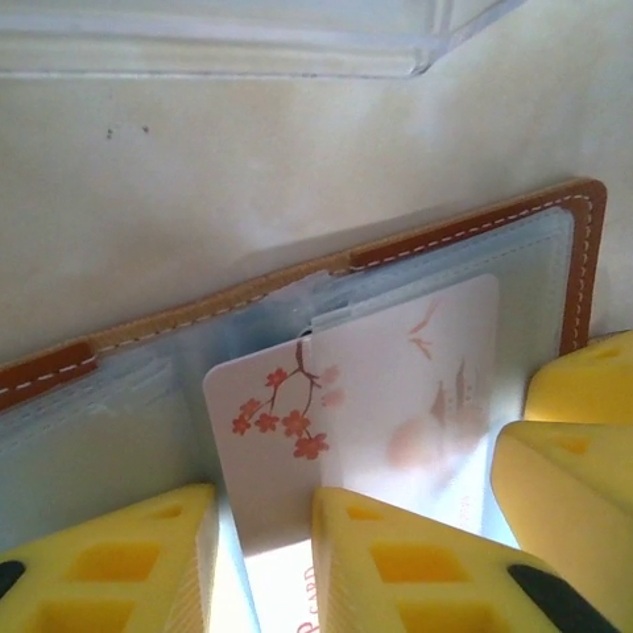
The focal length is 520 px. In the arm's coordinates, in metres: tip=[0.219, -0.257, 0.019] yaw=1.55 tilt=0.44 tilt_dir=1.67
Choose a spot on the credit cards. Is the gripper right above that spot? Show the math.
Credit cards: at (376, 396)
Going straight down, the gripper lands at: (263, 506)
Gap right in the picture: about 0.024 m
Gap up in the picture: about 0.016 m
Picture right, in the arm's axes = (cos(yaw), sin(yaw)) = (cos(1.55), sin(1.55)) = (0.021, 1.000)
Picture up, in the arm's axes = (-sin(yaw), cos(yaw)) = (-1.000, 0.021)
Move = gap right * picture right + gap up * picture up = 0.024 * (0.021, 1.000) + 0.016 * (-1.000, 0.021) = (-0.015, 0.024) m
Goal = tip + move = (0.219, -0.257) + (-0.015, 0.024) = (0.204, -0.233) m
Distance to move = sqrt((-0.015)^2 + 0.024^2) = 0.028 m
Lined up (within 0.02 m)? 0.028 >= 0.02, so no
